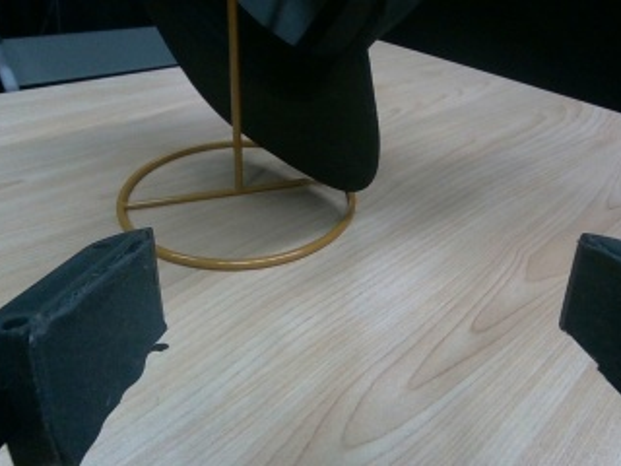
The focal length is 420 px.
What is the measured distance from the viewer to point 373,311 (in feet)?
0.701

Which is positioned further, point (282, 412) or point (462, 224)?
point (462, 224)

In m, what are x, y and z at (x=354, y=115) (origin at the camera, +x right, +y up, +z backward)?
(0.022, 0.060, -0.215)

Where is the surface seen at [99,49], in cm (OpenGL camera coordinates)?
(-77.0, 67.2, -155.6)

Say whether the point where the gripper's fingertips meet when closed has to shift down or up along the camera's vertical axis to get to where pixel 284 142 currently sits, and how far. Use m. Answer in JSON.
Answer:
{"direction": "up", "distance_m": 0.066}

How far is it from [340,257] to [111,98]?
0.330 m

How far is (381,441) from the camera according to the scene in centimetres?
16.0

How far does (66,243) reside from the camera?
247 millimetres

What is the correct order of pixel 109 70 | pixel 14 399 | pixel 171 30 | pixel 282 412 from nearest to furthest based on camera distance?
pixel 14 399
pixel 282 412
pixel 171 30
pixel 109 70

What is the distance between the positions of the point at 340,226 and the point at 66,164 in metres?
0.216

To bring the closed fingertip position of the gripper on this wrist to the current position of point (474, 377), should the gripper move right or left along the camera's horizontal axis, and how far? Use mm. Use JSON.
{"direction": "right", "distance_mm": 60}

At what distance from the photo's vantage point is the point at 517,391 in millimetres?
179

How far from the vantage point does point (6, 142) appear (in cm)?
34.7

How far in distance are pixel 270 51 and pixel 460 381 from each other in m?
0.202

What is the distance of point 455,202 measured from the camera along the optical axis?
0.301 meters

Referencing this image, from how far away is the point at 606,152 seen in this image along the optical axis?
1.271 feet

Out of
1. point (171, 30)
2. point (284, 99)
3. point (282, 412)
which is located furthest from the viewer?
point (171, 30)

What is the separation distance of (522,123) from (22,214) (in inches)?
17.81

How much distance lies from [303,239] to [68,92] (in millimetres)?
345

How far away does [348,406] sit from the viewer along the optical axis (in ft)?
0.560

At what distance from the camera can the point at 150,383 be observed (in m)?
0.177

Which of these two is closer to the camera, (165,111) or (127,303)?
(127,303)

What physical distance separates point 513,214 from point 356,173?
12.5cm

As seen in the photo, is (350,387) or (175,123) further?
(175,123)

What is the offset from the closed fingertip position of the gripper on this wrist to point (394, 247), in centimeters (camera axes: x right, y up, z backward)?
(3.9, -0.1, -14.3)

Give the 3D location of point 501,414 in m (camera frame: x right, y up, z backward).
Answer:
(0.079, -0.075, -0.170)

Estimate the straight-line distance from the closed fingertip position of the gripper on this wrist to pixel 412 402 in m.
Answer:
0.092
